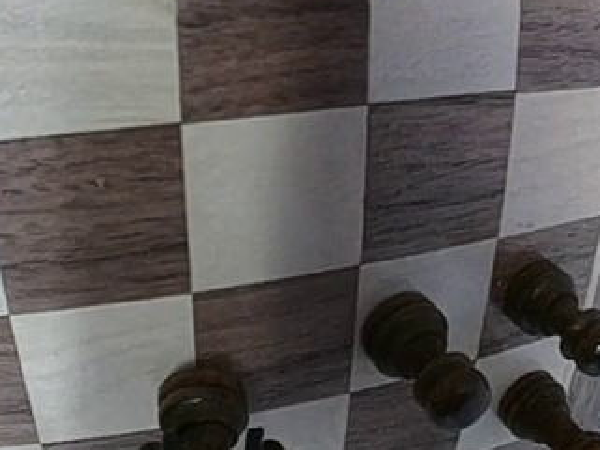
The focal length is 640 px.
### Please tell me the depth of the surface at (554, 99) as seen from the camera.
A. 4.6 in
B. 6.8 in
A

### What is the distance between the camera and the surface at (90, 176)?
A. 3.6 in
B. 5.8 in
A

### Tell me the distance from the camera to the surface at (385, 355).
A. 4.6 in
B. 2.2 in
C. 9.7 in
A

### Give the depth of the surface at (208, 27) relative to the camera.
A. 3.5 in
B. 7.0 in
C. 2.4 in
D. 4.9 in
A

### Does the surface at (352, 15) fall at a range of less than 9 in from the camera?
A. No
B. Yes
B

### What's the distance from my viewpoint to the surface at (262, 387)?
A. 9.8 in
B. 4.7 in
B

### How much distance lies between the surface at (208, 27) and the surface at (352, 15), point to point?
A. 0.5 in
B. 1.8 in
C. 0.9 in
C

